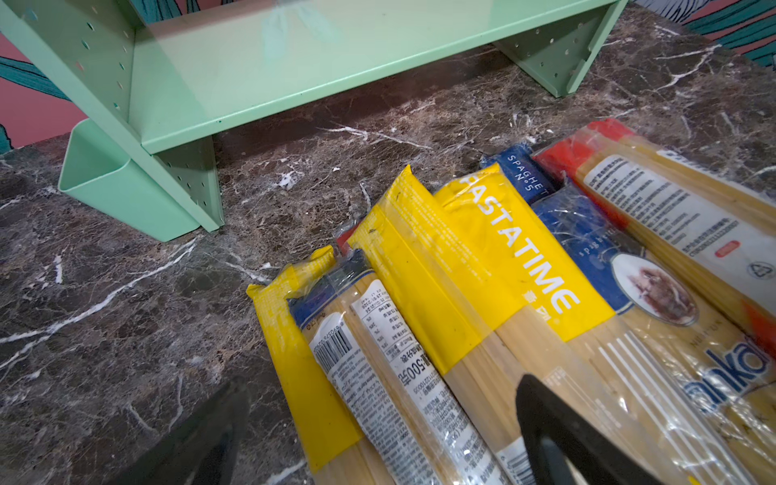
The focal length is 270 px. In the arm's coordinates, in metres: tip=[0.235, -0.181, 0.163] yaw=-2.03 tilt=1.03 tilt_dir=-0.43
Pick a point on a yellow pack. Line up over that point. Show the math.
Yellow pack: at (521, 251)
Spot straight below the gripper: (384, 404)
Error right in the image ≈ 0.107 m
Error up in the image ≈ 0.093 m
Image right, in the arm's axes = (cos(yaw), sin(yaw)) = (cos(-2.03), sin(-2.03)) = (-0.443, -0.896)
Image up, in the arm's axes = (-sin(yaw), cos(yaw)) = (0.896, -0.443)
Move = error right · image right + error up · image up = 0.107 · (-0.443, -0.896) + 0.093 · (0.896, -0.443) = (0.036, -0.137) m
New position = tip + move = (0.235, -0.181) + (0.036, -0.137) = (0.271, -0.318) m
Distance to move = √(0.036² + (-0.137)²) = 0.142 m
Already lined up (within 0.02 m)? 0.142 ≥ 0.02, so no
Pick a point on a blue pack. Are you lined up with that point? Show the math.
Blue pack: at (529, 179)
Spot straight below the gripper: (384, 404)
Error right in the image ≈ 0.156 m
Error up in the image ≈ 0.191 m
Image right, in the arm's axes = (cos(yaw), sin(yaw)) = (cos(-2.03), sin(-2.03)) = (-0.443, -0.896)
Image up, in the arm's axes = (-sin(yaw), cos(yaw)) = (0.896, -0.443)
Move = error right · image right + error up · image up = 0.156 · (-0.443, -0.896) + 0.191 · (0.896, -0.443) = (0.102, -0.224) m
New position = tip + move = (0.235, -0.181) + (0.102, -0.224) = (0.337, -0.405) m
Distance to move = √(0.102² + (-0.224)²) = 0.246 m
Lined up (within 0.02 m)? 0.246 ≥ 0.02, so no
